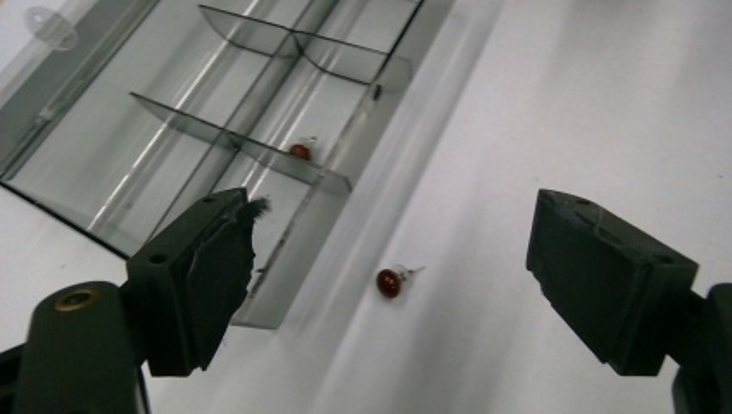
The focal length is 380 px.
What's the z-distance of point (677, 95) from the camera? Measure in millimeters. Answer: 161
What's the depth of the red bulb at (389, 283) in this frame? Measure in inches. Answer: 5.6
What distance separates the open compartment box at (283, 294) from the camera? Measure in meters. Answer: 0.137
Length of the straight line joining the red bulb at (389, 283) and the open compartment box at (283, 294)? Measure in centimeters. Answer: 3.9
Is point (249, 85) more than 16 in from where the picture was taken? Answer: No.
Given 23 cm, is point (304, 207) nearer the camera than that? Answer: Yes.
